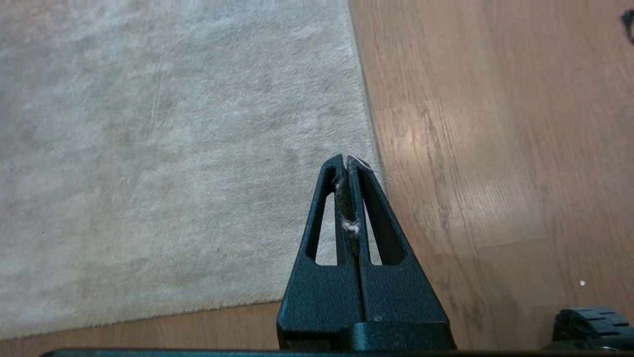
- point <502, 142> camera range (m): 0.613
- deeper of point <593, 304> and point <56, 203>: point <56, 203>
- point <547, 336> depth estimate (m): 0.549
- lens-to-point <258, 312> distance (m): 0.624
